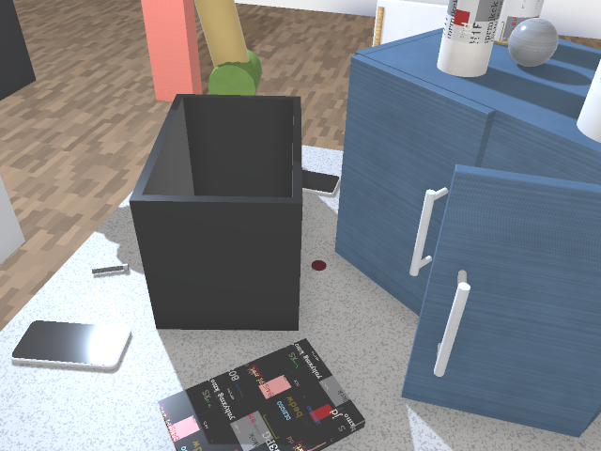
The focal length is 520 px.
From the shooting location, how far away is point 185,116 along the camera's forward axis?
849mm

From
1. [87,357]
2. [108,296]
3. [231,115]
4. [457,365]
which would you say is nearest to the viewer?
[457,365]

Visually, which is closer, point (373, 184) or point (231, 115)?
point (373, 184)

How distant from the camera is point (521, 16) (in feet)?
2.27

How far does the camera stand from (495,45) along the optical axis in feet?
2.36

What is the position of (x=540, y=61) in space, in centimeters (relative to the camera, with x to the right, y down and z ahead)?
(29.2, -19.9, 63.5)

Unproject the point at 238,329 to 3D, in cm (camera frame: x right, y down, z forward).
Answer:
(-8.8, 14.6, 73.5)

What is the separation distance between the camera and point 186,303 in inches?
27.71

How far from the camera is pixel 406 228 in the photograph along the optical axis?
2.340ft

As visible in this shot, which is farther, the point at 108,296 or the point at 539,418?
the point at 108,296

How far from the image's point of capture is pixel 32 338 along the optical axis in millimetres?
705

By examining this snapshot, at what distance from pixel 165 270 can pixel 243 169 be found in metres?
0.30

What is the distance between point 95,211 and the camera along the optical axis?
240.2 cm

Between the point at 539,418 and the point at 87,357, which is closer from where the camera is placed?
the point at 539,418

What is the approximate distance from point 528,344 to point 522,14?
1.414ft

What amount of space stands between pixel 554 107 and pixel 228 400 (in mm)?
498

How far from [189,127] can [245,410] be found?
466mm

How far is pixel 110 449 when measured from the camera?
1.944ft

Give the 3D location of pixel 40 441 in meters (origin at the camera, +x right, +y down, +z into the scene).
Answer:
(-0.298, 0.247, 0.599)

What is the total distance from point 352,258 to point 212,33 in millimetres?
473

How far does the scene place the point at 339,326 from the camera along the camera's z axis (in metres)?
0.75

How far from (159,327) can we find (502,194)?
49.6 centimetres

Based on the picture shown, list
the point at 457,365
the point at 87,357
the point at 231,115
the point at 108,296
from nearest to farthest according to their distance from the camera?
1. the point at 457,365
2. the point at 87,357
3. the point at 108,296
4. the point at 231,115
